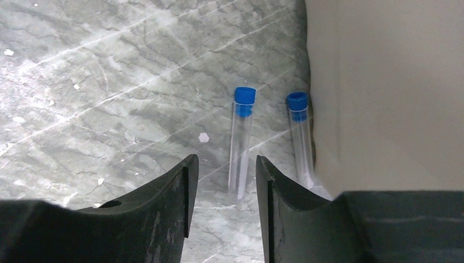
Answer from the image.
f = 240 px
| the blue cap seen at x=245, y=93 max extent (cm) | 2 |
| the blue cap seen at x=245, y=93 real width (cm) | 1 |
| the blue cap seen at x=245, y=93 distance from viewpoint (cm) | 14 |
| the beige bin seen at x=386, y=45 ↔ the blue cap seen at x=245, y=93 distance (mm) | 77 |
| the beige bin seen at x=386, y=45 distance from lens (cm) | 9 |
